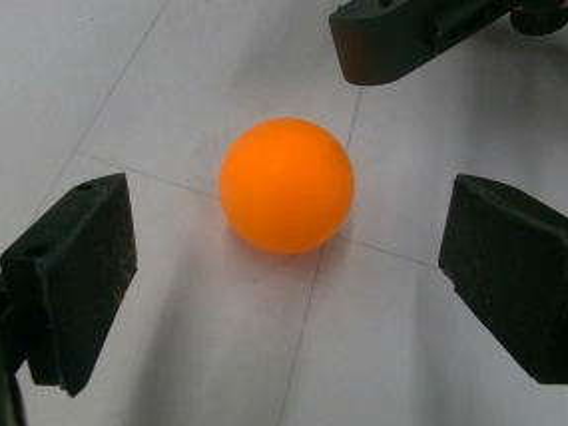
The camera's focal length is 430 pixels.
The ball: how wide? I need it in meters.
0.038
